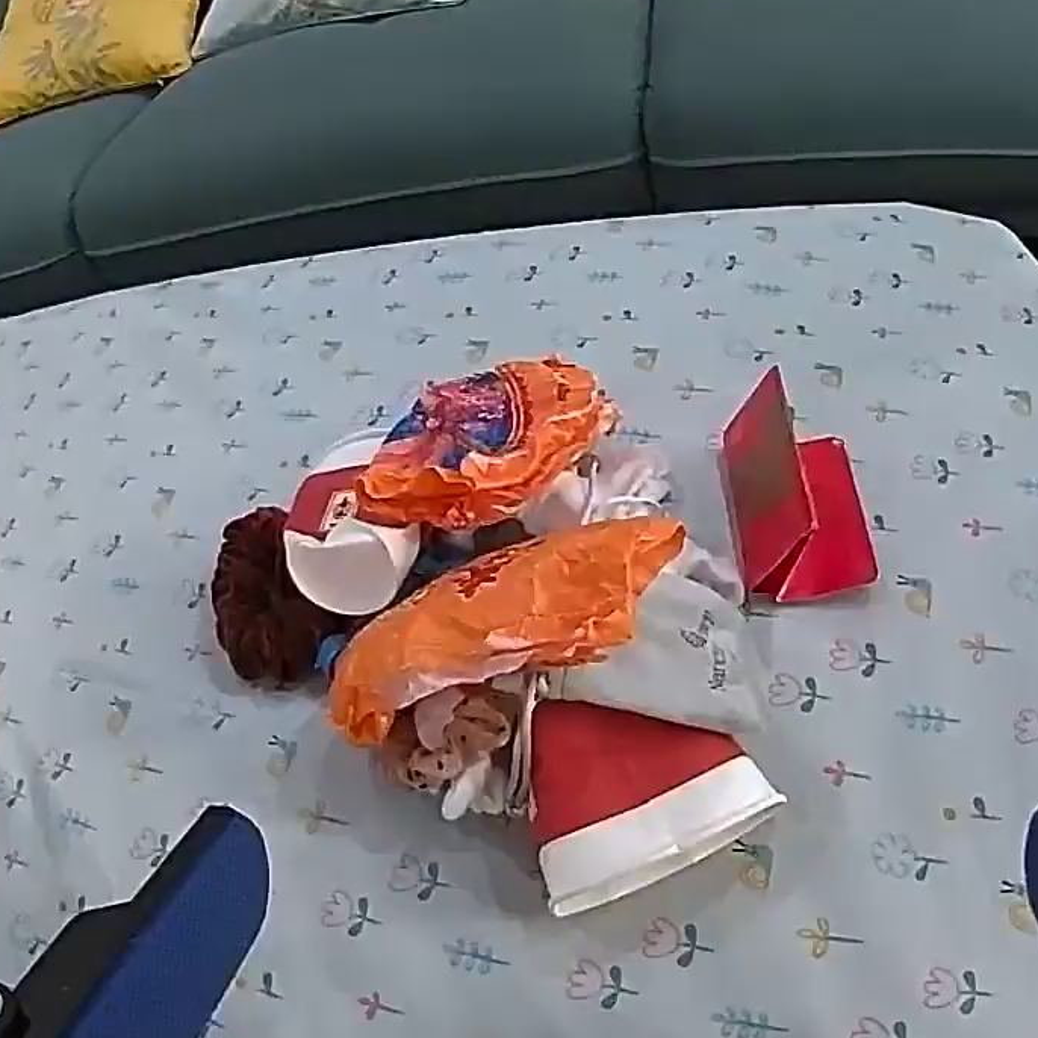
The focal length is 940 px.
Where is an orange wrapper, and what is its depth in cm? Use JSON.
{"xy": [546, 604], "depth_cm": 29.8}
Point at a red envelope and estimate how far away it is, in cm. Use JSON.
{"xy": [799, 522], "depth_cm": 35.3}
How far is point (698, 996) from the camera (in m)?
0.283
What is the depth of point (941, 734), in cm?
33.3
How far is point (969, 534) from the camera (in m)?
0.391
